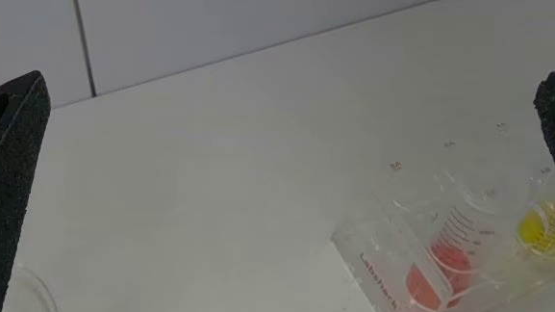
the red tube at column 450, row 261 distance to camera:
323 mm
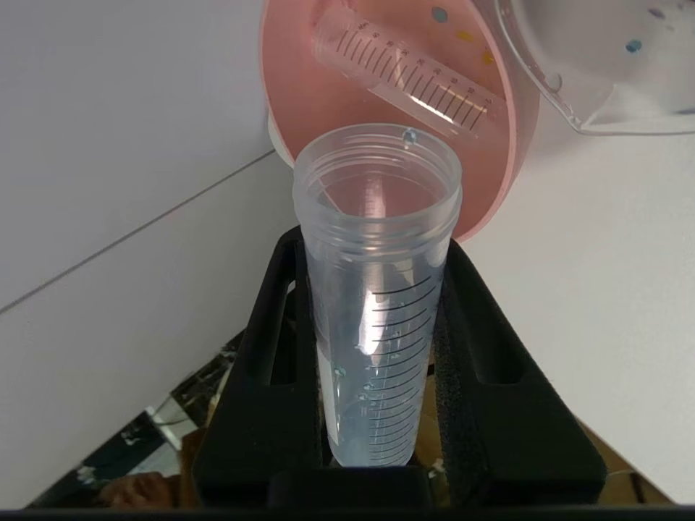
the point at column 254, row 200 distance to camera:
500 mm
